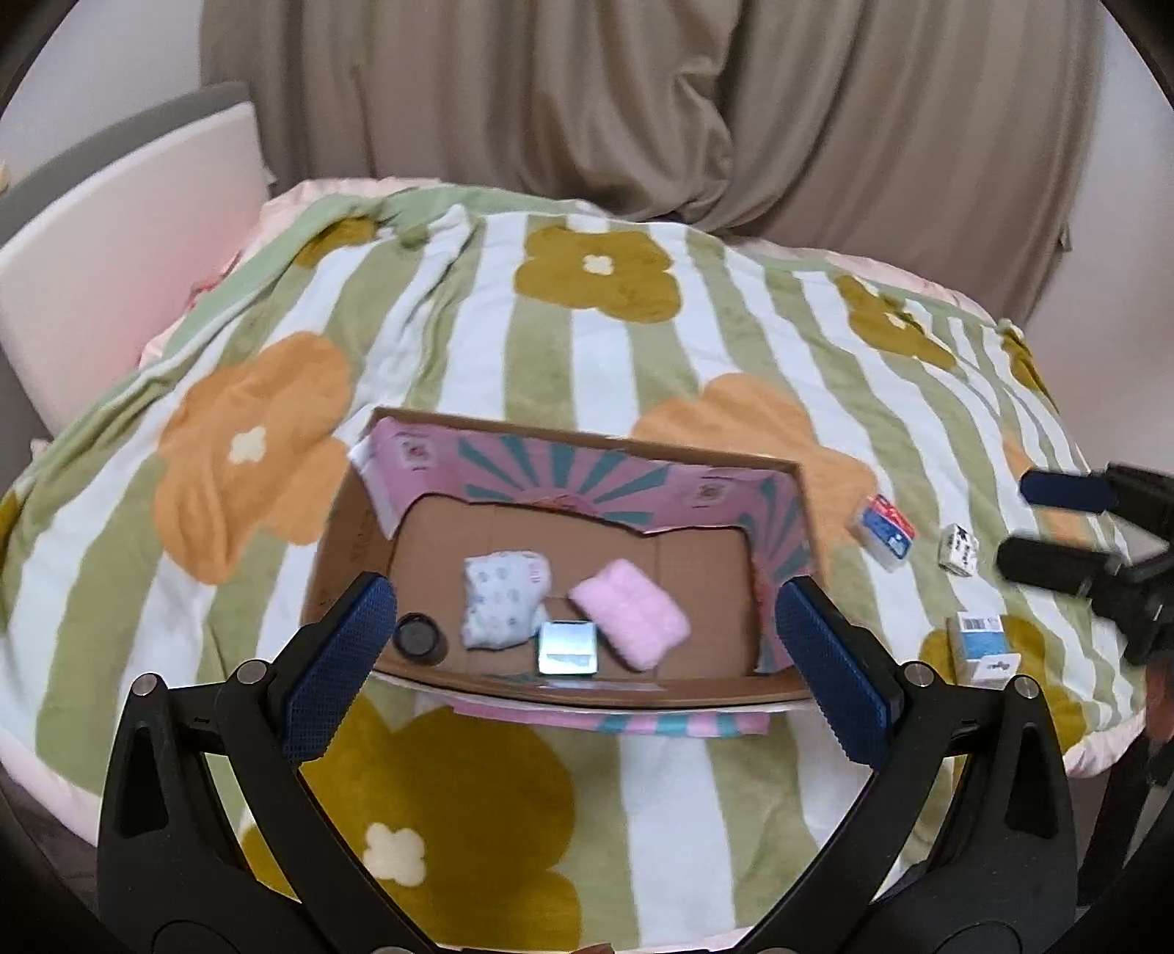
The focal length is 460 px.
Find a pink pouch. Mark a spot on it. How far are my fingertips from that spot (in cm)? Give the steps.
Where the fingertips would meet: at (586, 571), depth ≈ 13.1 cm
Pink pouch: at (629, 613), depth ≈ 31.6 cm
Ahead = object depth − fingertip depth = 31.6 − 13.1 = 18.5 cm
Right of the fingertips ≈ 3.2 cm
Down from the fingertips ≈ 8.3 cm
Straight-line distance = √(ahead² + right² + down²) = √(18.5² + 3.2² + 8.3²) = 20.5 cm
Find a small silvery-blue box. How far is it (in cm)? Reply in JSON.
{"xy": [567, 648], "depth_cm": 29.8}
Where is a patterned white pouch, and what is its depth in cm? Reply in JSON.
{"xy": [503, 599], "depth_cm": 31.0}
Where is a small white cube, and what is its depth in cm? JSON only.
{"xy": [958, 547], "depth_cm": 38.1}
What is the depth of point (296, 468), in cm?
39.9
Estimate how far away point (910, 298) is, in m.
0.75
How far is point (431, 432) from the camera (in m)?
0.33
